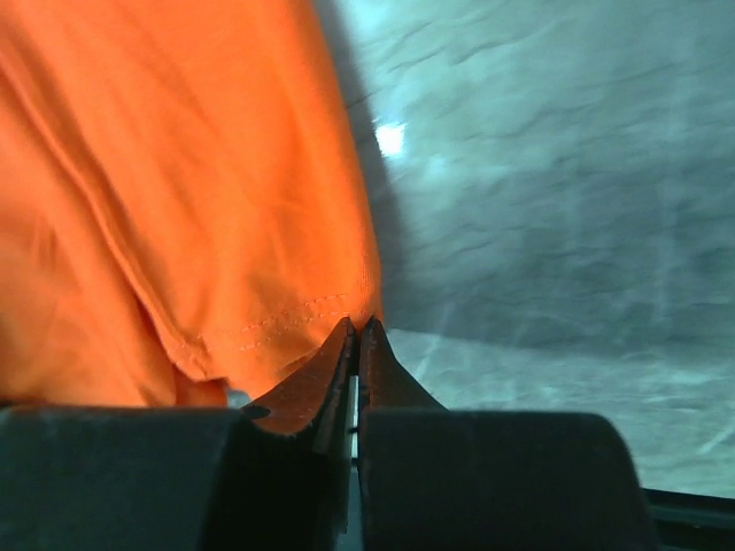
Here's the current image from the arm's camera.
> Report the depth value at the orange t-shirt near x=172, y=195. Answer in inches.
6 inches or so.
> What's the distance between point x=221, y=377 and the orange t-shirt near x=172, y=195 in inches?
Roughly 3 inches.
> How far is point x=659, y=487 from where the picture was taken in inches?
Point x=659, y=487 sits about 7 inches away.
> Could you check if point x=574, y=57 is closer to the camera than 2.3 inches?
no
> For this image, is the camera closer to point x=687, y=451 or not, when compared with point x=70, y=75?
no
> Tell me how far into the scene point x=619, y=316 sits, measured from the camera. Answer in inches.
The camera is 5 inches from point x=619, y=316.
